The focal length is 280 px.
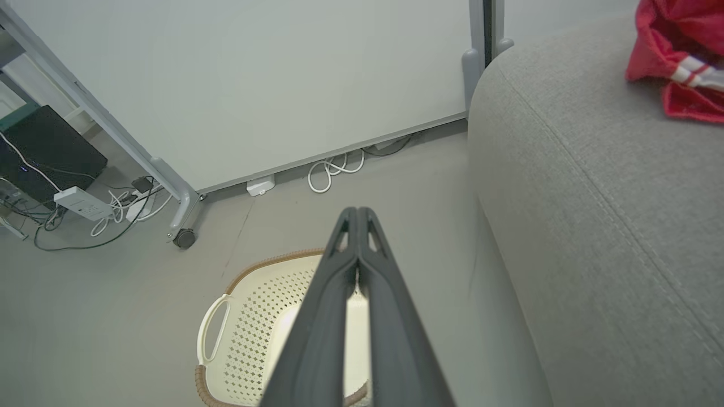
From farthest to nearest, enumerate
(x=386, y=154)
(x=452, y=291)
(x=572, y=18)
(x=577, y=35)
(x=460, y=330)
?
(x=386, y=154)
(x=572, y=18)
(x=452, y=291)
(x=460, y=330)
(x=577, y=35)

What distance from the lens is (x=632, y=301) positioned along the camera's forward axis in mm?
163

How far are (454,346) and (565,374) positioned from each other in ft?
0.815

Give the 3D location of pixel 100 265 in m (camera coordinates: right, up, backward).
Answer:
(-0.952, -0.241, -0.973)

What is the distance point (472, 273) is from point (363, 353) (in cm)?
25.5

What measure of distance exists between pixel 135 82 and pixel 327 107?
0.496 meters

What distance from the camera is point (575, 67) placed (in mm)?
281

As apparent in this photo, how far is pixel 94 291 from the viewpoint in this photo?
0.885 metres

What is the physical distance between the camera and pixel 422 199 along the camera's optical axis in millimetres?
707

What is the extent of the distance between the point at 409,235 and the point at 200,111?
2.133 feet

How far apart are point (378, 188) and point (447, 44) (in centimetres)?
39.5

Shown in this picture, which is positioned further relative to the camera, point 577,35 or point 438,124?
point 438,124

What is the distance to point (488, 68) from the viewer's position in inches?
16.36

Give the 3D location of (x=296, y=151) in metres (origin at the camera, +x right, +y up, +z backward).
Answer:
(-0.196, 0.152, -0.848)

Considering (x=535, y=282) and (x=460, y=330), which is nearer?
(x=535, y=282)

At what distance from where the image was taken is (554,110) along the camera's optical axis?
26.6 cm

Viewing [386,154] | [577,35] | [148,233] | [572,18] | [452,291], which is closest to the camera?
[577,35]

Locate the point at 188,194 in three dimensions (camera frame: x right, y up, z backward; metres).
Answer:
(-0.588, 0.022, -0.937)

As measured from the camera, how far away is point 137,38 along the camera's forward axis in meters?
0.612

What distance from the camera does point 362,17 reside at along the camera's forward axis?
1.967 ft

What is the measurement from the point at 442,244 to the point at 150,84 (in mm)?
824

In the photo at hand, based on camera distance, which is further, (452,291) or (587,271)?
(452,291)

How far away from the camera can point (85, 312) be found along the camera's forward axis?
82.8cm
